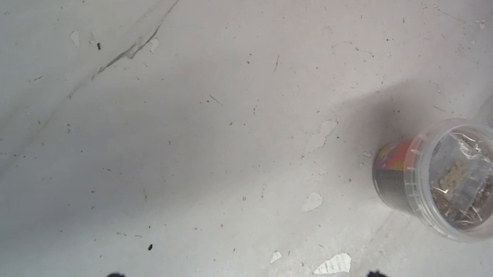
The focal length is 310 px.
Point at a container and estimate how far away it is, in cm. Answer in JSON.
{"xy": [445, 175], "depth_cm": 19.2}
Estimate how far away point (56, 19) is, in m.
0.229
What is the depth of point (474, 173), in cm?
19.4
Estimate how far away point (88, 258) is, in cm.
21.2
